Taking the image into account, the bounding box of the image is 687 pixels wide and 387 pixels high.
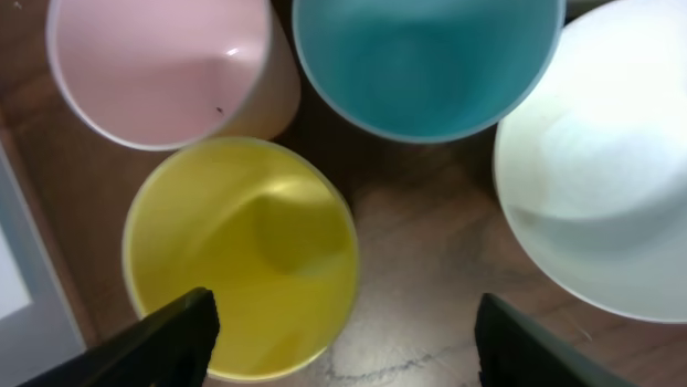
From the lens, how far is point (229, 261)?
166 millimetres

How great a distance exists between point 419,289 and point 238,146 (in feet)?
0.401

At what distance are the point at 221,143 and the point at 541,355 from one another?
9.7cm

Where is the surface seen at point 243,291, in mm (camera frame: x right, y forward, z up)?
(-45, 161, -44)

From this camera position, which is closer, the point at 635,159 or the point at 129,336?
the point at 129,336

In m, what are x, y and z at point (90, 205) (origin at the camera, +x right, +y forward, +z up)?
(-0.150, 0.209, -0.007)

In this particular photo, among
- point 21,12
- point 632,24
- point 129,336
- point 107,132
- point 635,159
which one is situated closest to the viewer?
point 129,336

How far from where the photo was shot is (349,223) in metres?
0.108

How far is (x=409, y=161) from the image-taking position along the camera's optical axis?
0.186 meters

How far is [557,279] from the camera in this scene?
13.4 centimetres

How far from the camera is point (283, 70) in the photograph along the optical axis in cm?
13.3

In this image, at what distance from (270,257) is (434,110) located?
11.3 cm

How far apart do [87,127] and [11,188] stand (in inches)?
2.36

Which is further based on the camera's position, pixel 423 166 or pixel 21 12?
pixel 21 12

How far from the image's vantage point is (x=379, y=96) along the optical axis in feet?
0.604

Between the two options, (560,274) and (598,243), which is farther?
(598,243)

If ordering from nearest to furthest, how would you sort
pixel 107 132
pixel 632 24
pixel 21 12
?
1. pixel 107 132
2. pixel 632 24
3. pixel 21 12

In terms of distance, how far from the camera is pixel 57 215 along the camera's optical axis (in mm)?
212

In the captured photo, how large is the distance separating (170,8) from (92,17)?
3.3cm

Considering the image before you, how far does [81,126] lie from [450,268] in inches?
8.90

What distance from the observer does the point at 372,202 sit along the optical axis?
189 mm

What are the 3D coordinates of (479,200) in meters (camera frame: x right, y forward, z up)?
(0.069, 0.182, -0.004)

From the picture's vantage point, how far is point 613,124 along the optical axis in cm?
17.2
